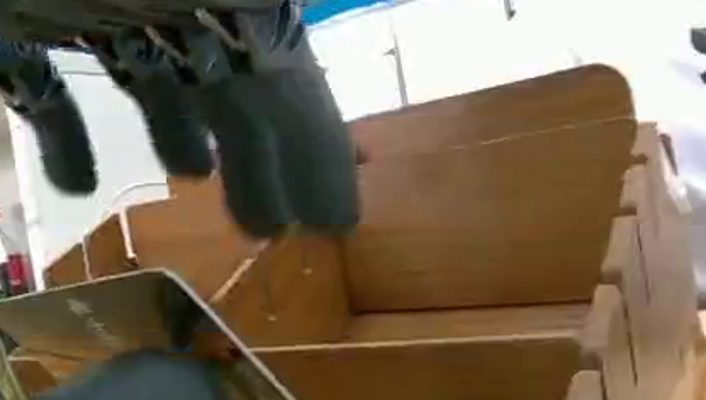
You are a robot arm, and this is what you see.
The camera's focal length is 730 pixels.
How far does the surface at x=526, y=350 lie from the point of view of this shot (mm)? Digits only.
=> 150
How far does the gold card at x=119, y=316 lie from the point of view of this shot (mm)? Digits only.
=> 121
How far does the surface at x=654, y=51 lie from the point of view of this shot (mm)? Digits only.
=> 752
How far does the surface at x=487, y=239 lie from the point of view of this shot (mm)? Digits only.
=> 240
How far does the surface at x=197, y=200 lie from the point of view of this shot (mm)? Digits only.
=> 284
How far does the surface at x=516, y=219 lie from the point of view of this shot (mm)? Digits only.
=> 235
